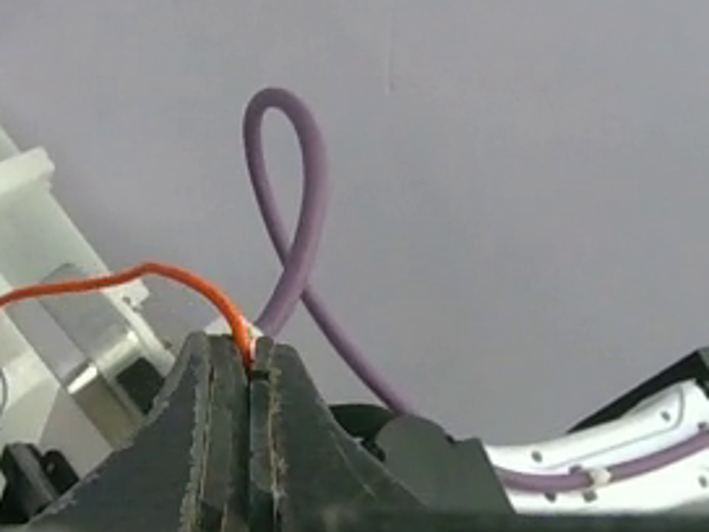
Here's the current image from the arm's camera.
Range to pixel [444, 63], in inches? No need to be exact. 29 in
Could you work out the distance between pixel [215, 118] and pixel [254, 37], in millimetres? 72 mm
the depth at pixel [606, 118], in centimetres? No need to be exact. 74 cm
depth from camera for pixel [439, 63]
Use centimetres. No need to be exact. 74 cm
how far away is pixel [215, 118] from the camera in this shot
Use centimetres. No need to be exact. 79 cm
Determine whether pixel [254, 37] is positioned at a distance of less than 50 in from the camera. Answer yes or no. yes
